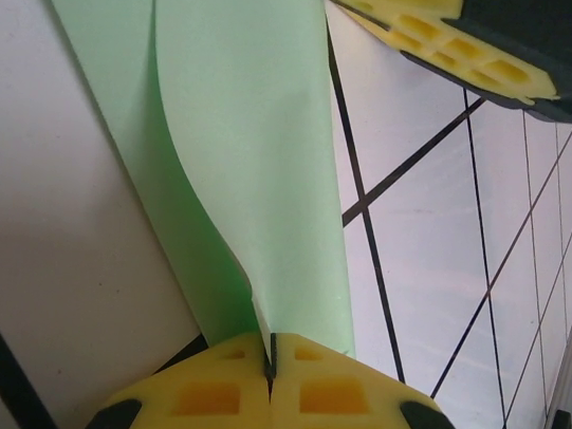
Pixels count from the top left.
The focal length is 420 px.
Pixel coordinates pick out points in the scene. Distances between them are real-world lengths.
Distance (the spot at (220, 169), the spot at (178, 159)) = 0.01 m
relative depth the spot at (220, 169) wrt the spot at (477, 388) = -0.14 m
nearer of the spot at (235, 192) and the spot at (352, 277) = the spot at (235, 192)
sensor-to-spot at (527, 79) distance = 0.10 m
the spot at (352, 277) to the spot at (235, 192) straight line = 0.06 m
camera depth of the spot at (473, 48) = 0.10 m
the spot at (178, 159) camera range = 0.08 m
